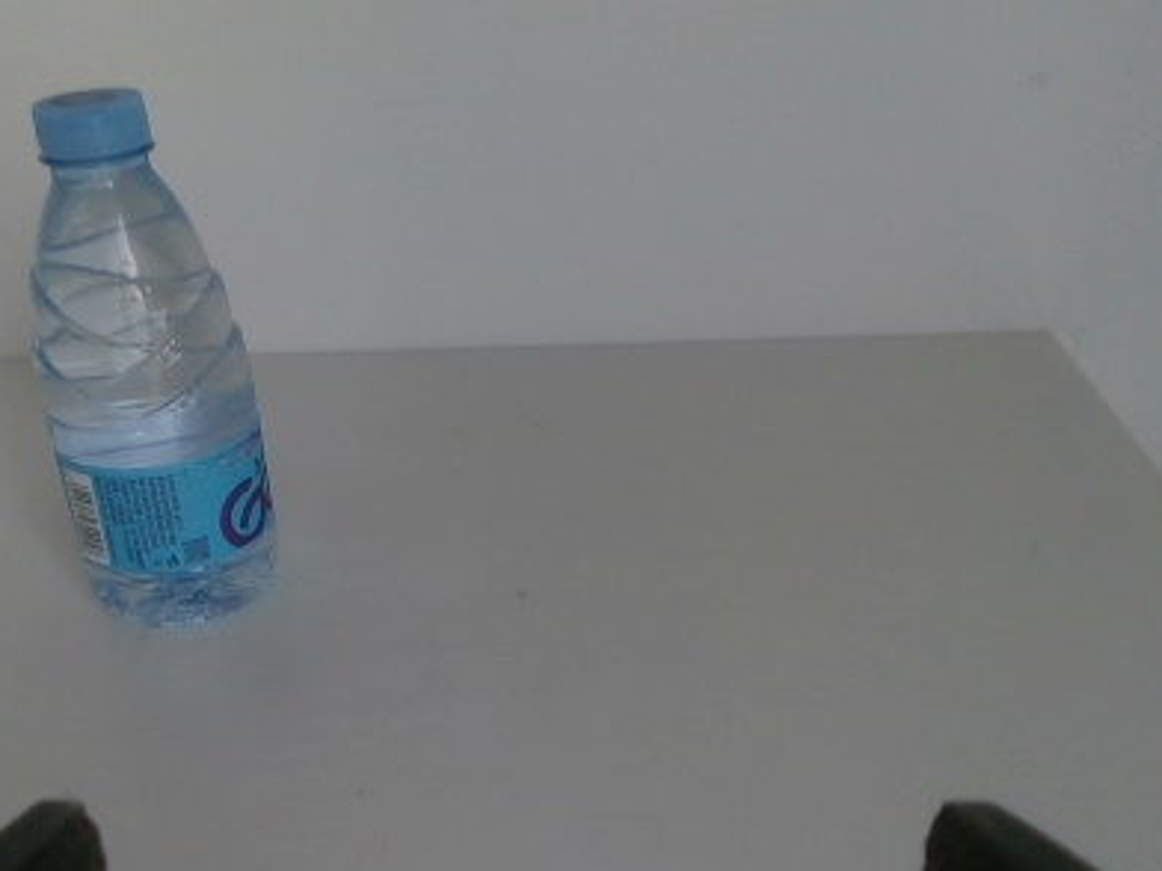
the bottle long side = 16.6 cm.
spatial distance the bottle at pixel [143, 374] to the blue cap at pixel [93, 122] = 6.9 cm.
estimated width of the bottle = 6.0 cm.
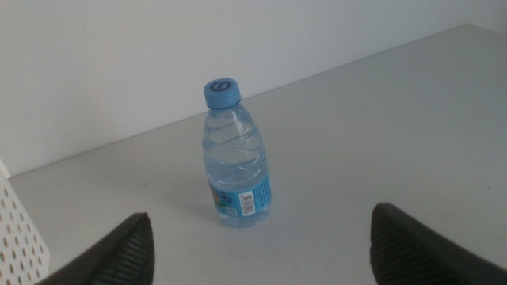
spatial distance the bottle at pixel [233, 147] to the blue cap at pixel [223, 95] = 5.2 cm.
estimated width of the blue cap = 3.0 cm.
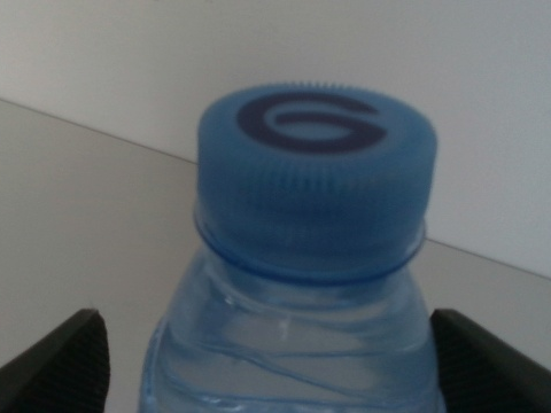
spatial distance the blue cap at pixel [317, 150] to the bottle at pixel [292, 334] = 12.0 cm.
